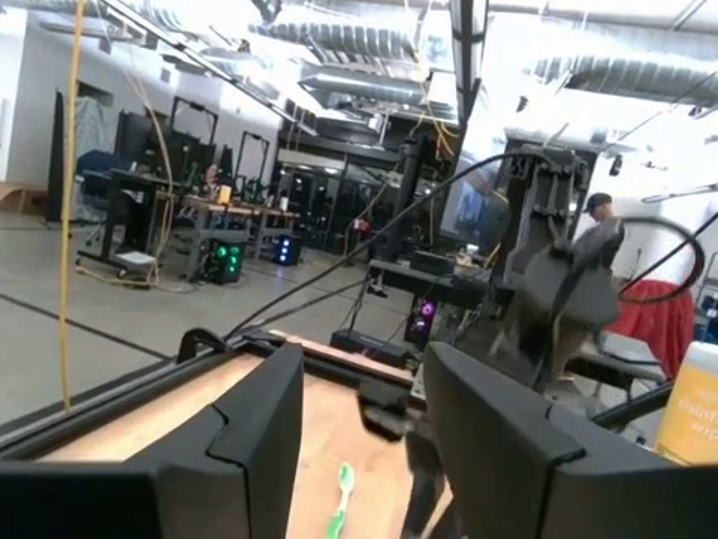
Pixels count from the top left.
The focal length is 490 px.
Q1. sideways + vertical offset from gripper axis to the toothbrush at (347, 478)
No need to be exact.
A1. 1in right / 13in down

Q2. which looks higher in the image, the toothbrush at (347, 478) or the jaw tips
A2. the jaw tips

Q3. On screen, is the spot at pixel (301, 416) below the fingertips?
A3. yes

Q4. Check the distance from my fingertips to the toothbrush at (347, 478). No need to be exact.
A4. 18in

